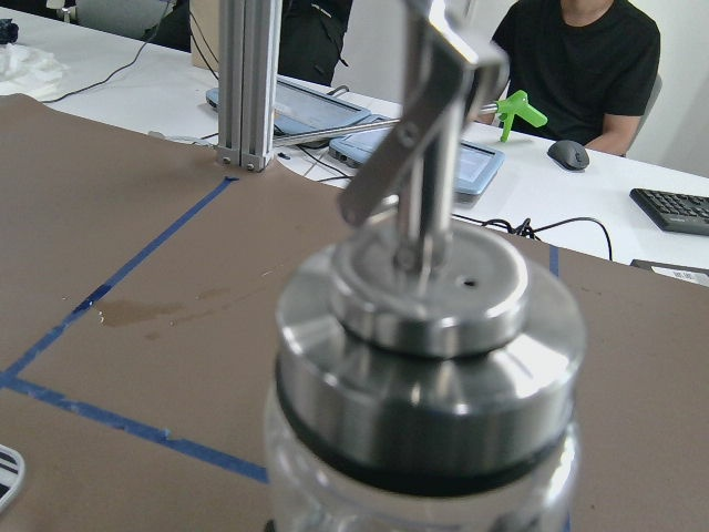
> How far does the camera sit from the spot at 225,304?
~45.5 cm
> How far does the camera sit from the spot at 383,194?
~15.7 cm
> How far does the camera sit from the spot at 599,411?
~41.9 cm
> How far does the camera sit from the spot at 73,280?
~45.0 cm
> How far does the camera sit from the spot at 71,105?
~99.2 cm
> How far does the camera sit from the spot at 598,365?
~46.3 cm
